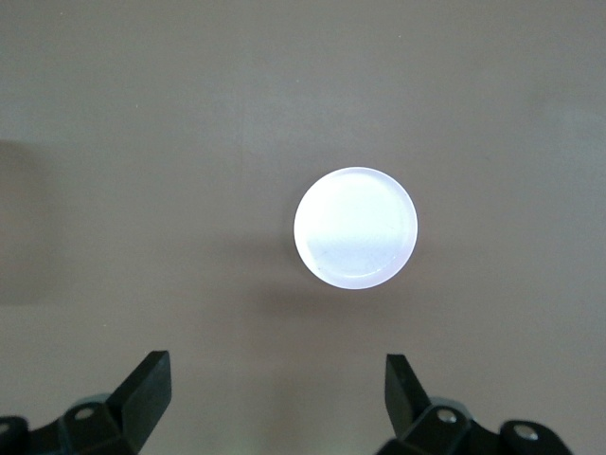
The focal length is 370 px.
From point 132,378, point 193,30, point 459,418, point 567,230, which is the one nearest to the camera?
point 459,418

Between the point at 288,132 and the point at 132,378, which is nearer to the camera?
the point at 132,378

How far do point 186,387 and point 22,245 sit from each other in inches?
13.56

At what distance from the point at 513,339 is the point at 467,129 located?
1.139ft

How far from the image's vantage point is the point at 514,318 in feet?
1.93

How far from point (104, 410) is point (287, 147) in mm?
473

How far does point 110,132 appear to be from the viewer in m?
0.54

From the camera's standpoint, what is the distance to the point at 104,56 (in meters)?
0.53

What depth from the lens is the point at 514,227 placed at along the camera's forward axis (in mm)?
565

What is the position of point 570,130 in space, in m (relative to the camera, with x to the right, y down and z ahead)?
(0.397, -0.148, 0.543)

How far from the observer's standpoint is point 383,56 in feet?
1.73

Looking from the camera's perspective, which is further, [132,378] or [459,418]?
[132,378]

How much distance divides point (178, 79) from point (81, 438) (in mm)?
531

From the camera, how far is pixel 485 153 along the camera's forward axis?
0.55 m

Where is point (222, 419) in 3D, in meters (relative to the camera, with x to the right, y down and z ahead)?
(-0.139, 0.321, 0.614)

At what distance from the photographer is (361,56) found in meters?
0.53

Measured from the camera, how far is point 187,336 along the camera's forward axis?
593mm

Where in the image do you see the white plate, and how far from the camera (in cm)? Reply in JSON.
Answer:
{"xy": [356, 228], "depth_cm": 56.1}
